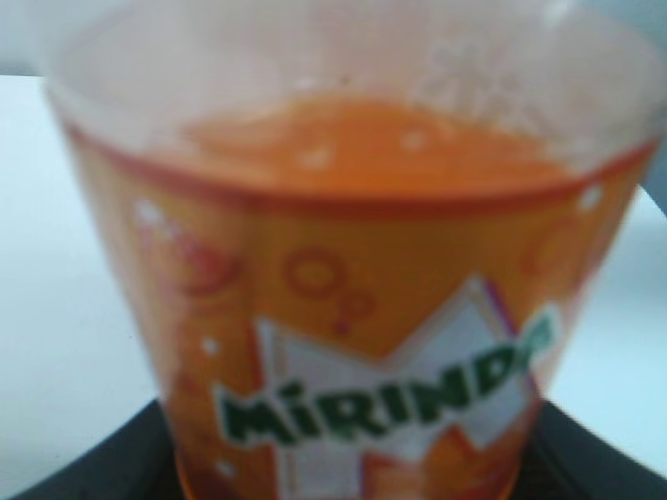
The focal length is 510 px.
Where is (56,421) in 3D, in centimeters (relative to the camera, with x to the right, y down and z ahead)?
(-7.7, 5.2, 14.4)

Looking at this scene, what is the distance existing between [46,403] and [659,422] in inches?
6.94

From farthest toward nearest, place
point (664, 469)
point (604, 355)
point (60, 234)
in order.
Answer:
point (60, 234) → point (604, 355) → point (664, 469)

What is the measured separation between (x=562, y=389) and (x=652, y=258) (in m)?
0.084

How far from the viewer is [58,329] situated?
16.9cm

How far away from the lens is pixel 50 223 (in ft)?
0.691

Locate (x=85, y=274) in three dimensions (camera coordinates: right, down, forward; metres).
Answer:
(-0.091, 0.015, 0.189)

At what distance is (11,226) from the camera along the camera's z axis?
0.683 feet

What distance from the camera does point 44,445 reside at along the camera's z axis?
0.139 meters

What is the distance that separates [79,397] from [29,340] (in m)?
0.031

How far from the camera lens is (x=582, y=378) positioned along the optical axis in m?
0.161

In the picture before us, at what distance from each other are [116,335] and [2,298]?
0.046 metres

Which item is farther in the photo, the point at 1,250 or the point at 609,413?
the point at 1,250

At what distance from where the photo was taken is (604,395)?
15.6cm

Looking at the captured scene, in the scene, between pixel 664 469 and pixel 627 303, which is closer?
pixel 664 469

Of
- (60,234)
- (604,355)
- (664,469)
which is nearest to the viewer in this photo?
(664,469)

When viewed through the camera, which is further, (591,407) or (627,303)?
(627,303)

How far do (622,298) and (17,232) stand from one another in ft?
0.764

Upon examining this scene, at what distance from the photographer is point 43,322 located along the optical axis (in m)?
0.170

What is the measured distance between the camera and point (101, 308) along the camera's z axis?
0.580 ft

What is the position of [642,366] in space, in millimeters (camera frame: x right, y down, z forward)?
(98, 42, 165)

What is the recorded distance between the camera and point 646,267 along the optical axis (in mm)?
203

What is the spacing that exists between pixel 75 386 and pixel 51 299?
1.59 inches
